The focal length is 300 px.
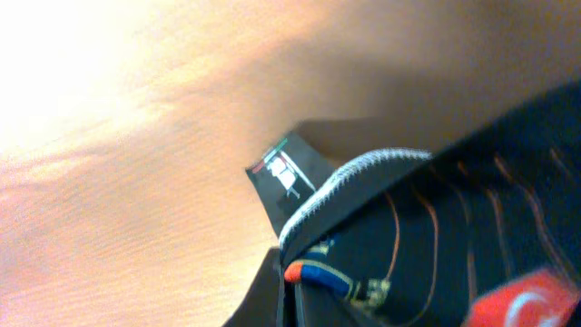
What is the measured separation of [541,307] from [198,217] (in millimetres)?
157

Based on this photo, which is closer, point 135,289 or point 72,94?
point 135,289

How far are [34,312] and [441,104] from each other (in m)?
0.33

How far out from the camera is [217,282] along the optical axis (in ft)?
0.53

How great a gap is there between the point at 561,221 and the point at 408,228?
5.0 cm

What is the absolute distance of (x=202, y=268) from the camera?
0.17 m

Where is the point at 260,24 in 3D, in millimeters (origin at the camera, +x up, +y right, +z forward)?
(74, -15, 158)

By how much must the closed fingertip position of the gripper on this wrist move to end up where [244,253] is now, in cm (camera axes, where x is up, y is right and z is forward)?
(-1.3, -2.2, 6.0)

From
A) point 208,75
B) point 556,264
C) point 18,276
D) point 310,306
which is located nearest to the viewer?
point 310,306

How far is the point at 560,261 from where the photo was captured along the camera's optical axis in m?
0.10

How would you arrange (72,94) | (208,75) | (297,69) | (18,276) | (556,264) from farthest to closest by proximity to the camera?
(18,276), (72,94), (208,75), (297,69), (556,264)

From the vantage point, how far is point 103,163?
0.21m

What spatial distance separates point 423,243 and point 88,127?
234 mm

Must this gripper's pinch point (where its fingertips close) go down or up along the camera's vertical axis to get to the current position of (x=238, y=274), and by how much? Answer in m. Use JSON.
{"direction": "down", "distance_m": 0.025}

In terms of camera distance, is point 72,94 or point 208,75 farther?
point 72,94

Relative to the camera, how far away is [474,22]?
0.379ft

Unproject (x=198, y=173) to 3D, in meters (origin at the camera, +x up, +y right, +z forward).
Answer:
(-0.006, -0.052, 0.171)

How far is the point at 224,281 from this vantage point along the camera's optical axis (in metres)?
0.16

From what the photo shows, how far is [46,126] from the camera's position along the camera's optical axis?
9.53 inches

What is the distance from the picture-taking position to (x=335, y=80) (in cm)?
13.8

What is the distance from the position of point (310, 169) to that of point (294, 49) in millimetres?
61

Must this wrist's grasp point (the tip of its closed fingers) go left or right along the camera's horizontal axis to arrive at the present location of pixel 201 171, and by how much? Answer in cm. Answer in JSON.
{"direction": "left", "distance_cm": 5.0}

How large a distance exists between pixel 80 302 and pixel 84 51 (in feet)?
0.61

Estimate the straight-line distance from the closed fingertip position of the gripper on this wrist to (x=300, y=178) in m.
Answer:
0.05

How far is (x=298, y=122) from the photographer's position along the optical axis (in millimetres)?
145

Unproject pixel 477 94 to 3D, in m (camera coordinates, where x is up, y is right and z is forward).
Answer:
(0.027, 0.074, 0.114)
